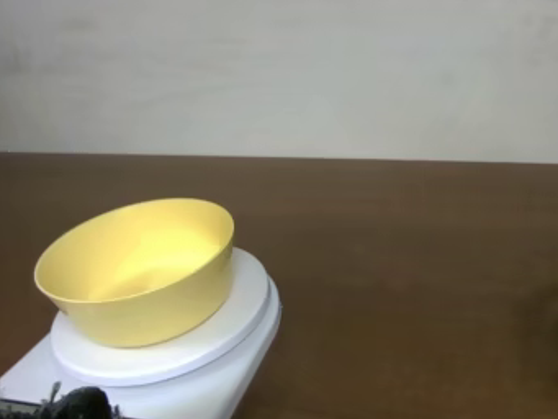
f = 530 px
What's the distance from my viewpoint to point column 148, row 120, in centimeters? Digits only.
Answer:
73.4
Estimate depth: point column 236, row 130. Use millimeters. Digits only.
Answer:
691
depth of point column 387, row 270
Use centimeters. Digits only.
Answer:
42.8
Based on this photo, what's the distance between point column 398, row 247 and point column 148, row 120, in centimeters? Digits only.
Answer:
41.6
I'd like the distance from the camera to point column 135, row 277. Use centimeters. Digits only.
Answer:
40.3
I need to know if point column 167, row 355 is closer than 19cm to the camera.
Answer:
no
